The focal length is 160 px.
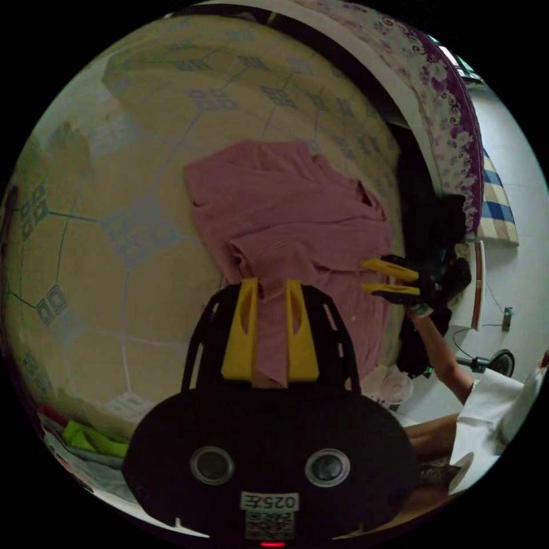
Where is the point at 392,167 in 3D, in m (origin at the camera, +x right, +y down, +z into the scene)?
(0.557, -0.545, 0.542)

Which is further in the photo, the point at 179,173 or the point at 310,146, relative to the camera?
the point at 310,146

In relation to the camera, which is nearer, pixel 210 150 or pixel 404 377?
pixel 210 150

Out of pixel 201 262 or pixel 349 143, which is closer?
pixel 201 262

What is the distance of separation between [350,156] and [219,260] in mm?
439

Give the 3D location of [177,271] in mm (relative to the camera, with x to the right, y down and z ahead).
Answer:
(-108, -8, 153)

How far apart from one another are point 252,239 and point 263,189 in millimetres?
71

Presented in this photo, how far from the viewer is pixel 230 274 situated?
176 millimetres

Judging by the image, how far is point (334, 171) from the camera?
28.2cm

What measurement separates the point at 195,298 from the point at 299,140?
319 millimetres

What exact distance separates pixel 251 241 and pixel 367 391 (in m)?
0.727

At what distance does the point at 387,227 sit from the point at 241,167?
0.436 m

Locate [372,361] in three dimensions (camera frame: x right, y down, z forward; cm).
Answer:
(31.5, 27.4, 44.4)

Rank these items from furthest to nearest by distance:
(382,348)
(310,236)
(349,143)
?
(382,348), (349,143), (310,236)

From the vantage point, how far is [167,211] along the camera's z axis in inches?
5.56

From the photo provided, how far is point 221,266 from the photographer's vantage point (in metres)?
0.171

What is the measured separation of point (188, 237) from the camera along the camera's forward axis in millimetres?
157

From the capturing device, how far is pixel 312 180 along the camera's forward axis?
0.241 metres

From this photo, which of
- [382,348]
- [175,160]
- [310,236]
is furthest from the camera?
[382,348]

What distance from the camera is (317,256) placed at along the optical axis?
0.247 metres

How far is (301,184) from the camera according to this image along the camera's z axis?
22.3cm

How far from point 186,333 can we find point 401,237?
803mm

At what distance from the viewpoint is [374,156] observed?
42.9 centimetres
